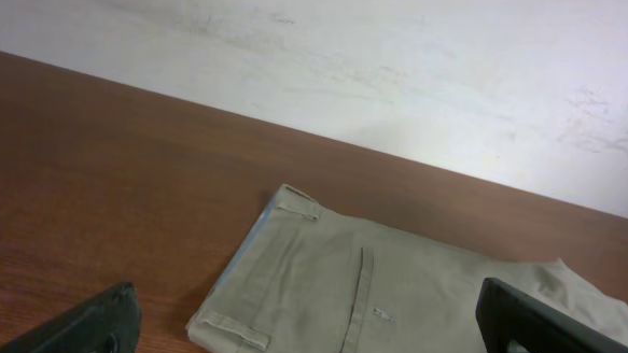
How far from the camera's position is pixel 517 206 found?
627mm

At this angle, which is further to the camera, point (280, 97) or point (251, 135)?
point (280, 97)

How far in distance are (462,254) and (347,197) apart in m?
0.165

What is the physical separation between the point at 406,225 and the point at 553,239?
27.4cm

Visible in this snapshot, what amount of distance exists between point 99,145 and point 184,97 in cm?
21.1

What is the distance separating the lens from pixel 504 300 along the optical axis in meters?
0.083

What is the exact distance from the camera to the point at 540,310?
0.240 ft

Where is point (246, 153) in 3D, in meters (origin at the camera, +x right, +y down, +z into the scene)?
(-0.098, -0.034, 0.507)

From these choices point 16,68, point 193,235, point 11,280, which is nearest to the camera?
point 11,280

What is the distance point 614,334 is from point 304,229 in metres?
0.374

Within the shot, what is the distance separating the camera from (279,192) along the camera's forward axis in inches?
17.50

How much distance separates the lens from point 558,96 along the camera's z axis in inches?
23.88

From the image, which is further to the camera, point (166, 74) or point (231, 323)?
point (166, 74)

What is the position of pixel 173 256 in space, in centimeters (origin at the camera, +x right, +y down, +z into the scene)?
(-12.6, 7.2, 31.3)

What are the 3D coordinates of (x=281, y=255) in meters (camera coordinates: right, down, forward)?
(-0.033, 0.080, 0.353)

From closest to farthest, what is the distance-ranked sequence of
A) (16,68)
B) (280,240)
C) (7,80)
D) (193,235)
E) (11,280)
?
(11,280) < (193,235) < (280,240) < (7,80) < (16,68)

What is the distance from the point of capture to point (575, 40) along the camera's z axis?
562 mm

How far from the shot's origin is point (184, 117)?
548 millimetres

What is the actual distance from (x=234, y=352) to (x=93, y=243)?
157 millimetres

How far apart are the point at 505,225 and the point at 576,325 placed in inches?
21.41

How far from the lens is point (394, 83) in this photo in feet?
1.948

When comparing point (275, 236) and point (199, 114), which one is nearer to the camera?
point (275, 236)

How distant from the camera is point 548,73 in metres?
0.588
